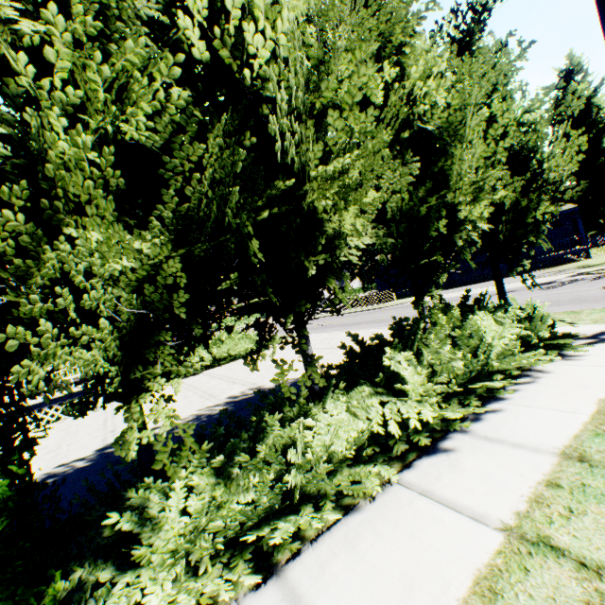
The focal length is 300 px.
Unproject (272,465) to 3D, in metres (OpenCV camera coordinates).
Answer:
(-0.28, 1.51, 2.80)

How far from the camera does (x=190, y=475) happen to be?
2.76 meters

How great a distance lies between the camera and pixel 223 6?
3504 mm

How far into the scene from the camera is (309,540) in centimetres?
273

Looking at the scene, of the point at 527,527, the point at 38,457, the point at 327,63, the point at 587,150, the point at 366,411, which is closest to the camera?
the point at 527,527

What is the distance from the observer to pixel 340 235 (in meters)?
2.91

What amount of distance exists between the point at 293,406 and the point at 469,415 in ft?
8.26

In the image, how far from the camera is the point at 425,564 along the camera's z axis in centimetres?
223

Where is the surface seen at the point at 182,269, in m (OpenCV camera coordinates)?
(-1.04, -0.28, 2.63)

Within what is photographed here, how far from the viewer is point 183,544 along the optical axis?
2.39 meters

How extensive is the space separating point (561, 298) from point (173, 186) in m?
14.0

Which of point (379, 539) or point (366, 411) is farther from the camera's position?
point (366, 411)

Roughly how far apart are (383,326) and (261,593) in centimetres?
1362

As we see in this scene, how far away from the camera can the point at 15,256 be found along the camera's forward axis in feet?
7.04

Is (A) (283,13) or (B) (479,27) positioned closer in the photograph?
(A) (283,13)

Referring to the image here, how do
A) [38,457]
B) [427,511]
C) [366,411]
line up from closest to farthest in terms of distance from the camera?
[427,511]
[366,411]
[38,457]

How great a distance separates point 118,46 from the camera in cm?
279

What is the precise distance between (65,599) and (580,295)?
15.0 m

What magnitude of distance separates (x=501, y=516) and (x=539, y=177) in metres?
6.09

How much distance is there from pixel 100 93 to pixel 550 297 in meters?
15.0

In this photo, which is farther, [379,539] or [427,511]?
[427,511]

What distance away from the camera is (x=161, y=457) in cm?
204

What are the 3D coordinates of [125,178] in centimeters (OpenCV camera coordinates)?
(-168, -118, 287)
